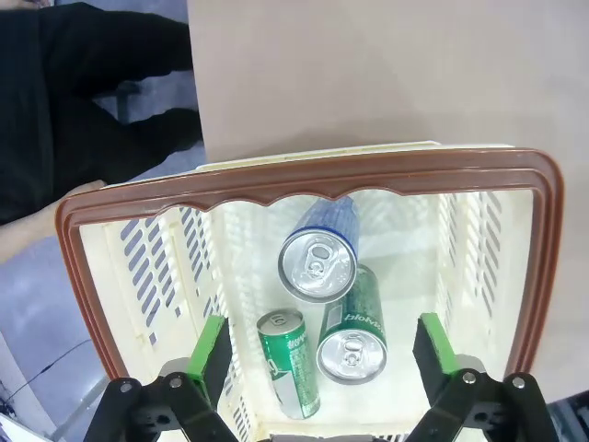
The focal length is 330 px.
Q1. Estimate depth: the spot at (97, 163).
Options: 871 mm | 539 mm | 1408 mm
A1. 539 mm

Q2. Find the distance between the spot at (78, 34) and the camera.
Options: 129 mm | 431 mm | 235 mm | 787 mm
A2. 431 mm

Q3. What's nearer the camera in this picture, the spot at (119, 349) or the spot at (146, 205)?
Options: the spot at (146, 205) | the spot at (119, 349)
A3. the spot at (146, 205)

